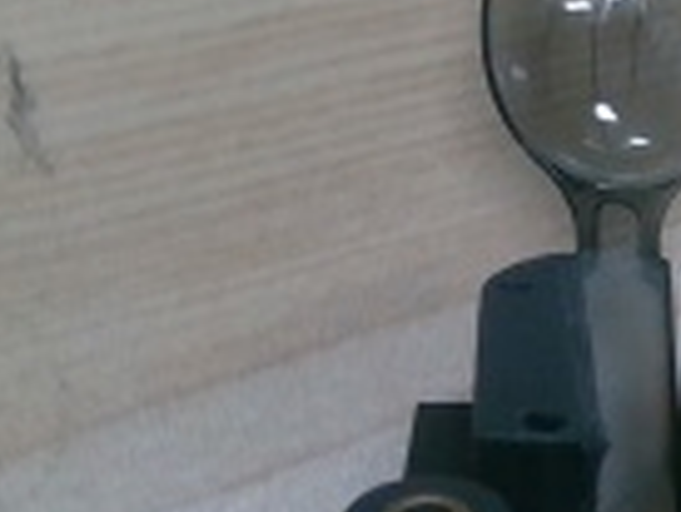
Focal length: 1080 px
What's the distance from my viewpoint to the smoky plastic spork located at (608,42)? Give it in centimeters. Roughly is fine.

Roughly 12 cm

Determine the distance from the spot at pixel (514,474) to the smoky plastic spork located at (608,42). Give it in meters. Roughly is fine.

Roughly 0.06 m

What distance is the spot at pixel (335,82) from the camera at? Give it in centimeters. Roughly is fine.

Roughly 14 cm

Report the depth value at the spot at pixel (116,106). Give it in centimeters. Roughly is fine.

Roughly 13 cm

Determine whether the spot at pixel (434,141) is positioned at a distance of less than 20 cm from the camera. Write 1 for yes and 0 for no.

1

